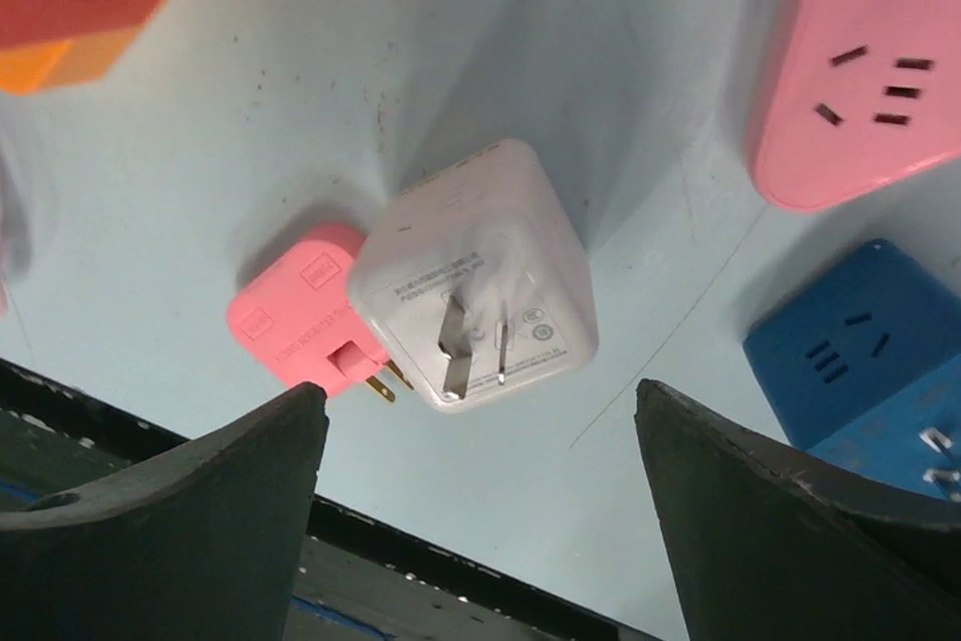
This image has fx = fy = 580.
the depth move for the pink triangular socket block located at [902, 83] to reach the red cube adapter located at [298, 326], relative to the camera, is farther
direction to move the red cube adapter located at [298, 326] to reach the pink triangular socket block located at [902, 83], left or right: right
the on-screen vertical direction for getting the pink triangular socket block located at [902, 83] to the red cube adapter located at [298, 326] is down
